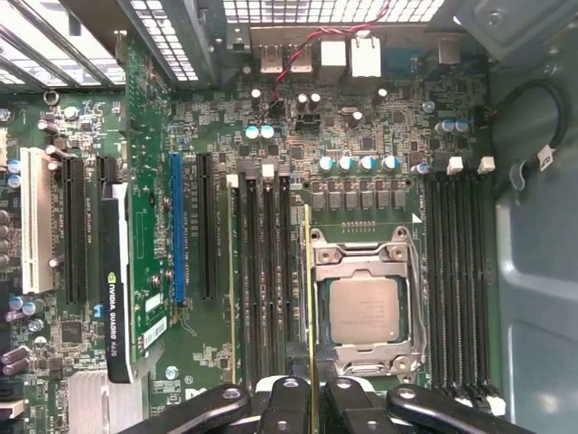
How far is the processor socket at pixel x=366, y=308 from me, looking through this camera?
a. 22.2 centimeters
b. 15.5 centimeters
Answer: a
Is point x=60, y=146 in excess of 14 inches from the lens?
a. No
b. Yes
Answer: a
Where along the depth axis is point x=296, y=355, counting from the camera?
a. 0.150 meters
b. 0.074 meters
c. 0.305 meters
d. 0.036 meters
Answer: a
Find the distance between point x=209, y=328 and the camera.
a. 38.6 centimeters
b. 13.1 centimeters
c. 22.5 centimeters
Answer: c
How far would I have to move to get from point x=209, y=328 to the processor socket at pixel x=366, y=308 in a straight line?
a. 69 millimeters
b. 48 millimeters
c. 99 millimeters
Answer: c
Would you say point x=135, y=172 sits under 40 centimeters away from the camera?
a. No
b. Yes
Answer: b
